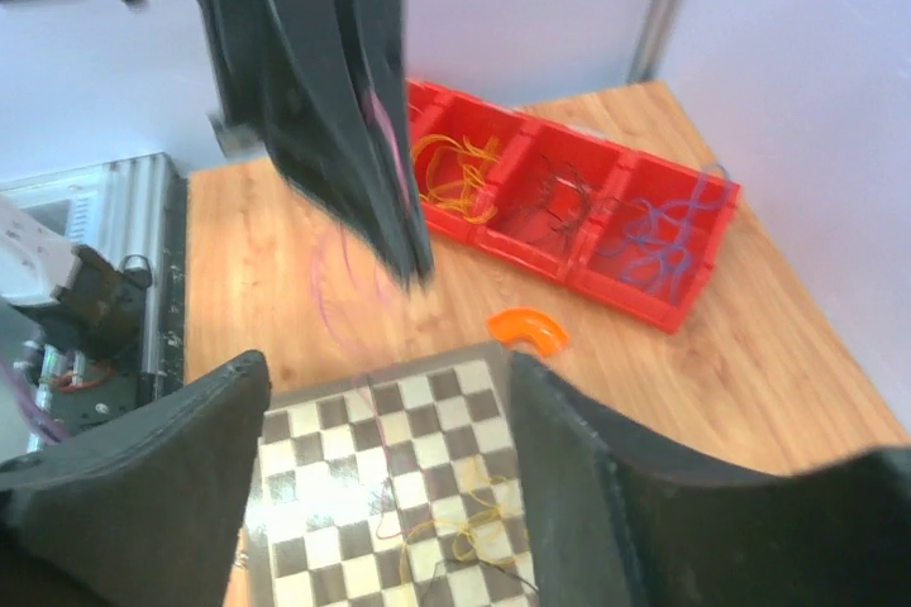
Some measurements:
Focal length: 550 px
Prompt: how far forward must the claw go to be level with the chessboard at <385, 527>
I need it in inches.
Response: 2.9 inches

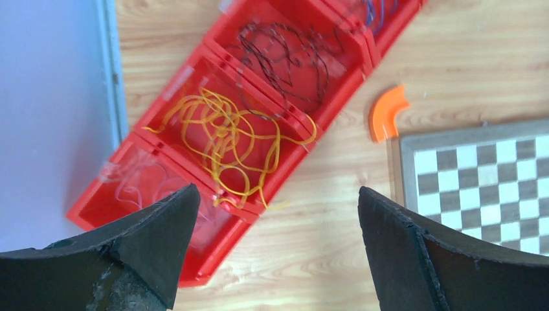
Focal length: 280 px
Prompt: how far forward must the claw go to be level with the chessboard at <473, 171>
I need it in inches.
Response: 6.2 inches

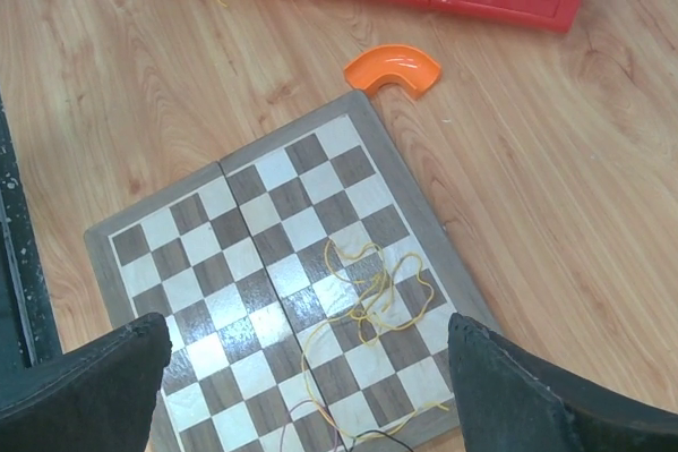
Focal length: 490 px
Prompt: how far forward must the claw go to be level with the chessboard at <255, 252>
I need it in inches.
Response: 7.6 inches

